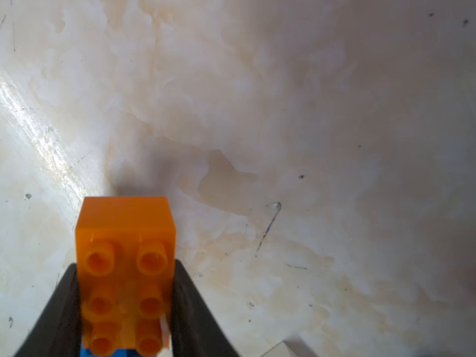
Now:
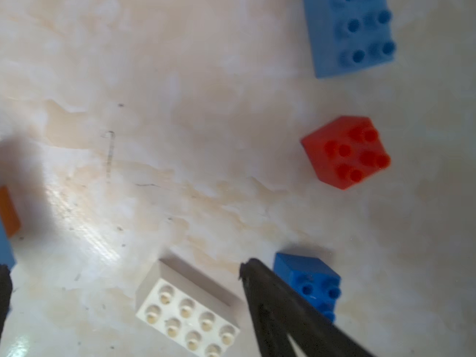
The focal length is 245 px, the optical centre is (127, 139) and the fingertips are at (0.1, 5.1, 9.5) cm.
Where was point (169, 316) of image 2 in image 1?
out of view
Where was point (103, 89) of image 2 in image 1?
[286, 154]
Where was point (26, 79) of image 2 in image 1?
[196, 120]
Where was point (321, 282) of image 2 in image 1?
out of view
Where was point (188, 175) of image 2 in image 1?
[349, 267]
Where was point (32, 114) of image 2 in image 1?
[191, 162]
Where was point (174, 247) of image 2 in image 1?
[304, 333]
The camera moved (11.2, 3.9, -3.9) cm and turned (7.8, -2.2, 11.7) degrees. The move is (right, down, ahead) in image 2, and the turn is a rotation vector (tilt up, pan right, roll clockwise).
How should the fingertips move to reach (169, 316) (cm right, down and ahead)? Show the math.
Match in image 1: out of view, so can't triangulate
Depth ≈ 16.5 cm
Right of the camera ≈ 2.8 cm
Down from the camera ≈ 11.2 cm
From the fingertips = (right, down, depth) - fingertips = (2.8, 11.2, 16.5) - (0.1, 5.1, 9.5) = (2.7, 6.1, 7.0) cm
Between the fingers? no
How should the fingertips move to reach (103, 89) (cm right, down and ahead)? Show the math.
Match in image 1: (286, 154)
Lens distortion: small
Corrected for the turn = (286, 154) rotated by (-7.8, 2.2, -11.7) degrees = (304, 154)
Shift in x = 304 - 103 = 201 px
Pixels from centre = 304 - 127 = 177 px
Depth = (focal length × move right - pixels from centre × move ahead) / shift = (245 × 11.2 - 177 × (-3.9)) / 201 = (2744 - (-690.3)) / 201 = 3434.3 / 201 = 17.1 cm
Right of the camera ≈ -1.7 cm
Down from the camera ≈ -3.2 cm
From the fingertips = (right, down, depth) - fingertips = (-1.7, -3.2, 17.1) - (0.1, 5.1, 9.5) = (-1.8, -8.3, 7.6) cm
Between the fingers? no
